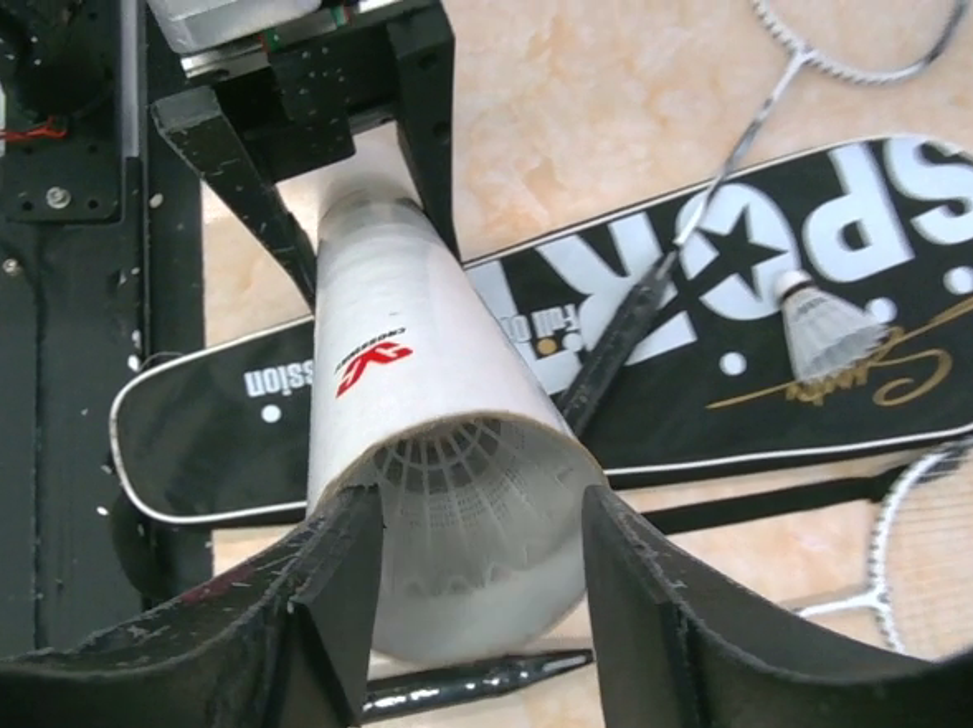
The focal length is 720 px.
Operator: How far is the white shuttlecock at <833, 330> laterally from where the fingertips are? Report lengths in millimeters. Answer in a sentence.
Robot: It's 228 millimetres right.
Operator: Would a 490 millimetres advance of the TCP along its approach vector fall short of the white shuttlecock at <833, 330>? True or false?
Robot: False.
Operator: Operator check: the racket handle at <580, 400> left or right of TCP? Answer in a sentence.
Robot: The answer is right.
